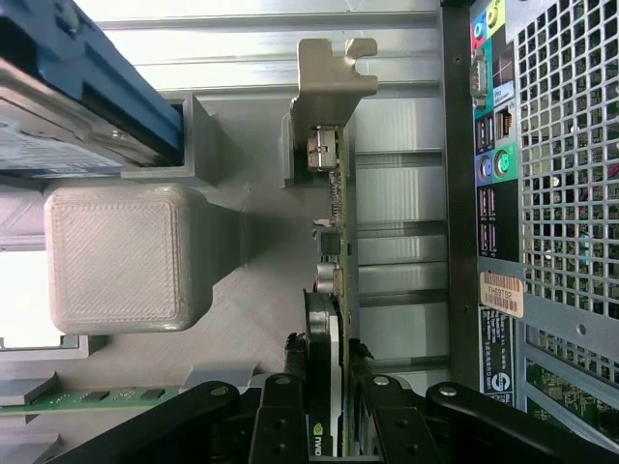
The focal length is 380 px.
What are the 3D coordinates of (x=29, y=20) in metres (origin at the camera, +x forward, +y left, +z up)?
(0.076, 0.056, 0.043)

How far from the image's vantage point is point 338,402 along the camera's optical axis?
0.439ft

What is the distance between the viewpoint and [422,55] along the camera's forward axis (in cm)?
21.7

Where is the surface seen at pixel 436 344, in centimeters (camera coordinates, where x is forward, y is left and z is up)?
(22.2, -7.5, -6.3)

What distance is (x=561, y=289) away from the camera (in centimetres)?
14.1

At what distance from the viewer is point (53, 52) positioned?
0.083m

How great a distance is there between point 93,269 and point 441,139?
0.195 meters

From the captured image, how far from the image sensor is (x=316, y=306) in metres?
0.143

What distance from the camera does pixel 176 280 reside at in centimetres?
7.2

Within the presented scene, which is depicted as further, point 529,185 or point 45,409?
point 45,409

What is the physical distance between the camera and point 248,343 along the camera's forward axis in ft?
0.705

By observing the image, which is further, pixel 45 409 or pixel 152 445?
pixel 45 409

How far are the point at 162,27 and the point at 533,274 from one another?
0.749ft

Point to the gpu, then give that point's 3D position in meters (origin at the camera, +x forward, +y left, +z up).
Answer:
(329, 329), at (0.134, -0.007, -0.033)

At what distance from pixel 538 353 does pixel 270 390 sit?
151 millimetres

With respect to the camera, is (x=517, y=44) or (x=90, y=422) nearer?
(x=517, y=44)

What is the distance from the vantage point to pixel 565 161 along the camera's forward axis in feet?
0.446

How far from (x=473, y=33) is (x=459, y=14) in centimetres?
1.3
